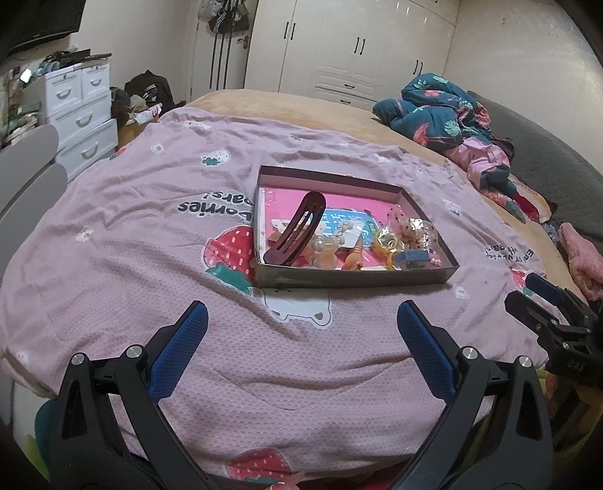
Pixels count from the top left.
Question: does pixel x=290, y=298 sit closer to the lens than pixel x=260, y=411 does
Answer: no

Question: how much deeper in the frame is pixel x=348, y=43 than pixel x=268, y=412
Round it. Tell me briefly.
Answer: Roughly 171 cm farther from the camera.

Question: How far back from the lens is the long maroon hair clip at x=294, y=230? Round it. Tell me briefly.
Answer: Roughly 27 cm.

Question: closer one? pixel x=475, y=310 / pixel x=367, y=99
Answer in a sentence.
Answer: Pixel x=475, y=310 sits closer.

